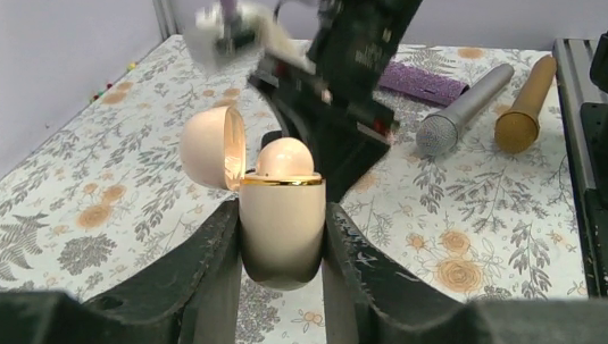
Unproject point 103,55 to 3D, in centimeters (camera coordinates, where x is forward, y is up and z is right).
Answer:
(84.5, 20.8, -35.5)

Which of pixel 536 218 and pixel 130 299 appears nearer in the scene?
pixel 130 299

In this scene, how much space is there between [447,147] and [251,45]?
36.0cm

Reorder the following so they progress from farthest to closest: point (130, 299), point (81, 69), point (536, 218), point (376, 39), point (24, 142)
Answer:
1. point (81, 69)
2. point (24, 142)
3. point (536, 218)
4. point (376, 39)
5. point (130, 299)

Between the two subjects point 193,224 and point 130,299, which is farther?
point 193,224

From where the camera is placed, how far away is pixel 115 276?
0.500 metres

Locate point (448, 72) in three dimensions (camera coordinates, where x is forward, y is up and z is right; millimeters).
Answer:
(766, 157, 225)

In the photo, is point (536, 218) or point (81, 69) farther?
point (81, 69)

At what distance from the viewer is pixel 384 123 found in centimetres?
35.2

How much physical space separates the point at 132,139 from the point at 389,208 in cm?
38.5

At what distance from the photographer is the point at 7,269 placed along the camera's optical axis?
1.708 ft

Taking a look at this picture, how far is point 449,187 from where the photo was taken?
0.560 metres

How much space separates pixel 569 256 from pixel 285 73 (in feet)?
1.111

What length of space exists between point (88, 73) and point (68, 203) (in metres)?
0.310

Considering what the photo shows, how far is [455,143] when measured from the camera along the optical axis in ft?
1.959

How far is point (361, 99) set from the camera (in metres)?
0.333

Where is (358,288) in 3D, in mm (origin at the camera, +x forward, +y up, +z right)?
(83, -20, 9)

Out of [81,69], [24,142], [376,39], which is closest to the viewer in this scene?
[376,39]

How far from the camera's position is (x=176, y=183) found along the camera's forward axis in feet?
2.005

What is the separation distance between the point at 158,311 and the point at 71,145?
27.87 inches

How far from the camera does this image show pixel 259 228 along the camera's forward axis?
11.8 cm

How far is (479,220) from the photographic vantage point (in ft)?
1.697

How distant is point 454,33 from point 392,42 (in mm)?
580
